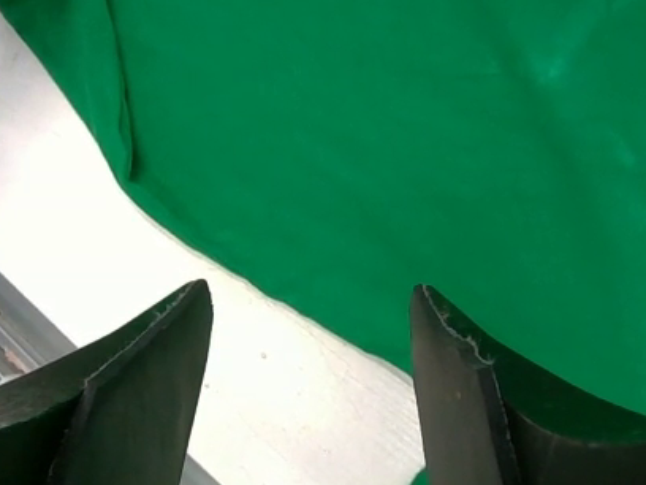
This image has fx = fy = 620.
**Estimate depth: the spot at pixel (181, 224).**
I'd estimate 13.2 in.

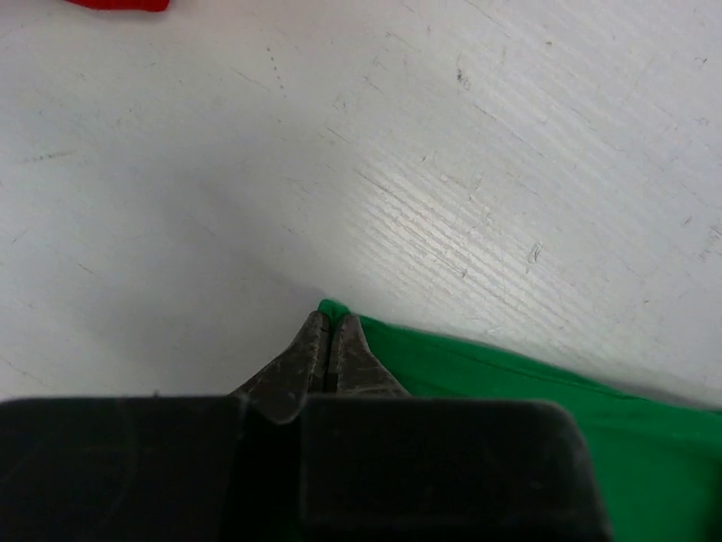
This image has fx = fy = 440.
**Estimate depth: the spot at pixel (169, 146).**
I'd estimate 5.6 in.

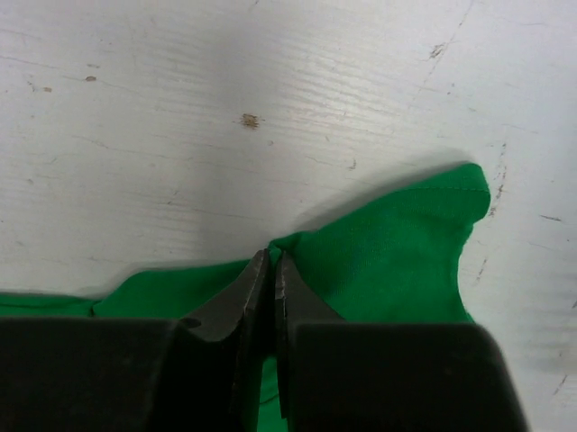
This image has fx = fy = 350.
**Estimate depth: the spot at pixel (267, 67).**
I'd estimate 4.9 in.

